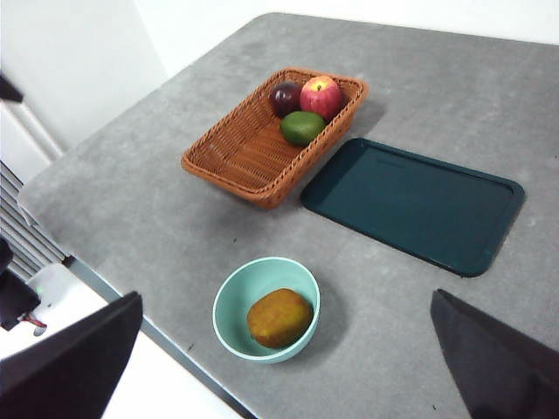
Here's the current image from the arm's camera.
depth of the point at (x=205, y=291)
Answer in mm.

519 millimeters

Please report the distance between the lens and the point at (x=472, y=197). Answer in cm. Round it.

52 centimeters

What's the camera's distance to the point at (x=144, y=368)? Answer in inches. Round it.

18 inches

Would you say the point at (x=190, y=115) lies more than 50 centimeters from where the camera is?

yes

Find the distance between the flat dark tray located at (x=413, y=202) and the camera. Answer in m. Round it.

0.54 meters

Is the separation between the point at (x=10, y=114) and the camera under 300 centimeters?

yes

